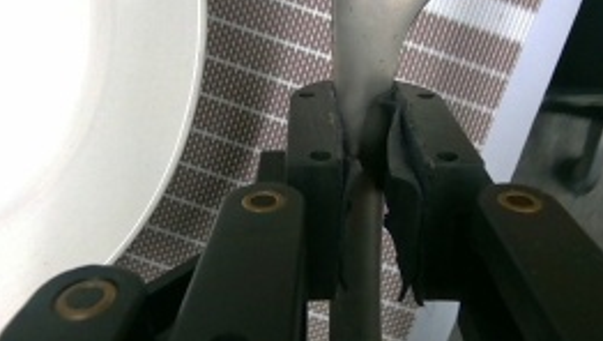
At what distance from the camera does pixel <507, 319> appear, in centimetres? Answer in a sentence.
Pixel <507, 319> is at a depth of 7.0cm.
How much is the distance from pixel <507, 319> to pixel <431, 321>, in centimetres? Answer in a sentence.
The Euclidean distance from pixel <507, 319> to pixel <431, 321> measures 12.3cm.
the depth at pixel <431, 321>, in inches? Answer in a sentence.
The distance from the camera to pixel <431, 321> is 7.3in.
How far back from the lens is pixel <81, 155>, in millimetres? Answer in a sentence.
Pixel <81, 155> has a depth from the camera of 160mm.
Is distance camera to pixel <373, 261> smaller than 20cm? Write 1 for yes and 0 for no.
1
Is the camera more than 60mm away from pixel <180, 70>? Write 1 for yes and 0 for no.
1
